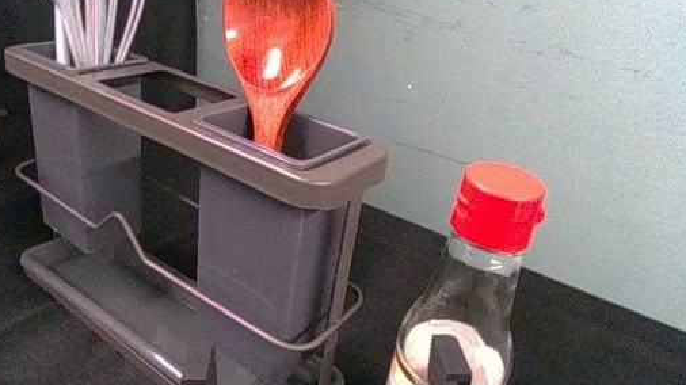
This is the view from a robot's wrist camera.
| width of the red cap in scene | 3 centimeters |
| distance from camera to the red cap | 18 centimeters |
